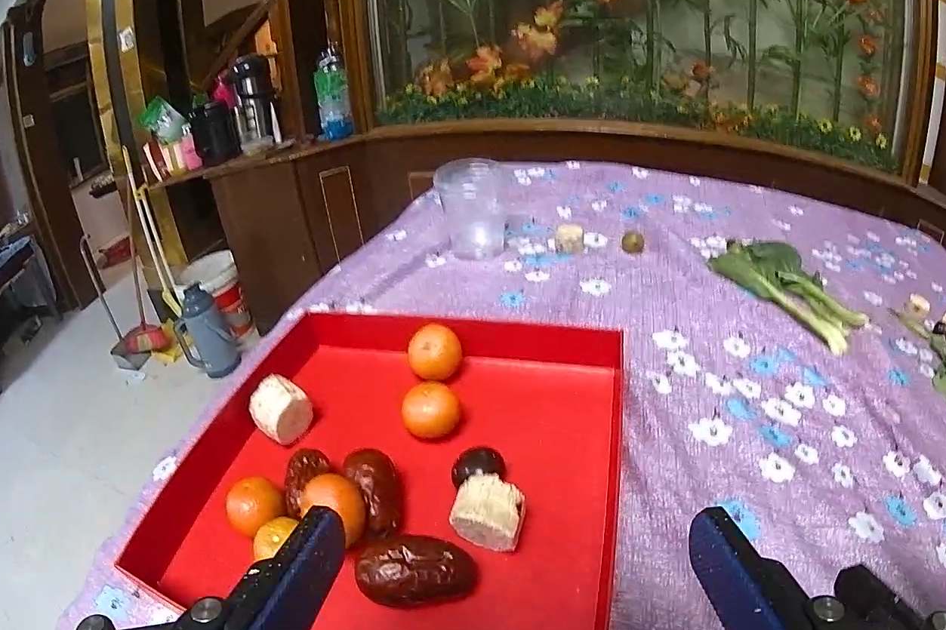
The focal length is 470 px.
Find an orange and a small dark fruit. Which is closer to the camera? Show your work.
Orange: at (433, 354), depth: about 28.8 cm
Small dark fruit: at (483, 459), depth: about 22.4 cm
Comparison: 22.4 < 28.8
Closer to the camera: small dark fruit
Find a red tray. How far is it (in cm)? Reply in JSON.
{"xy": [538, 391], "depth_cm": 29.4}
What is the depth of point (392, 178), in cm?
137.2
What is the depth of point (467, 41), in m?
1.111
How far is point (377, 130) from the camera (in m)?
1.283
